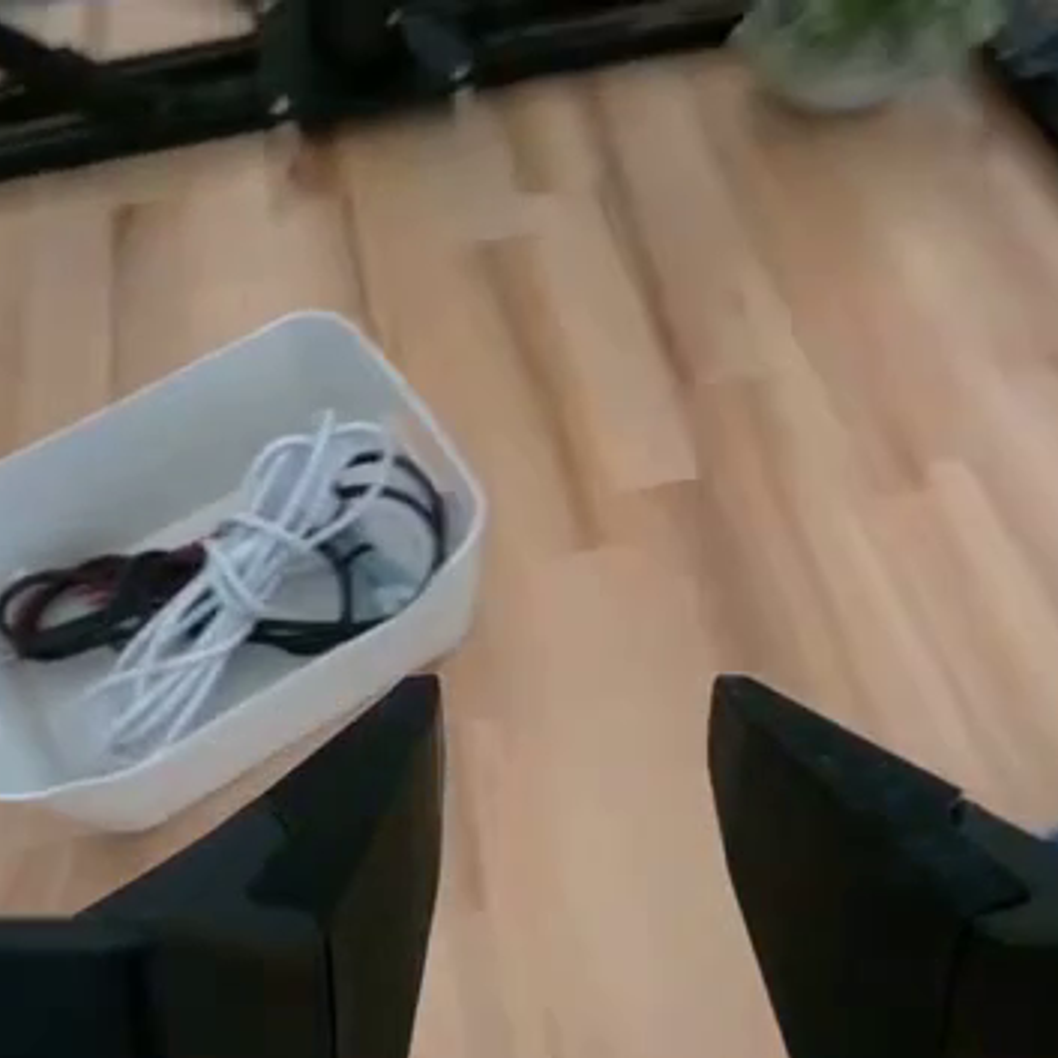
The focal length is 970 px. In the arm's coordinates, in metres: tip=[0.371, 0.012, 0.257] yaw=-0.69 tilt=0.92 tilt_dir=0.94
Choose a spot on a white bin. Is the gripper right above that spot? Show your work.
White bin: at (127, 481)
Where the gripper would land: (590, 1005)
Error right in the picture ≈ -0.192 m
Error up in the picture ≈ 0.206 m
Picture right, in the arm's axes = (cos(yaw), sin(yaw)) = (cos(-0.69), sin(-0.69)) = (0.771, -0.637)
Picture up, in the arm's axes = (-sin(yaw), cos(yaw)) = (0.637, 0.771)
Move = error right * picture right + error up * picture up = -0.192 * (0.771, -0.637) + 0.206 * (0.637, 0.771) = (-0.017, 0.281) m
New position = tip + move = (0.371, 0.012) + (-0.017, 0.281) = (0.354, 0.293) m
Distance to move = sqrt((-0.017)^2 + 0.281^2) = 0.282 m
Lined up (within 0.02 m)? 0.282 >= 0.02, so no
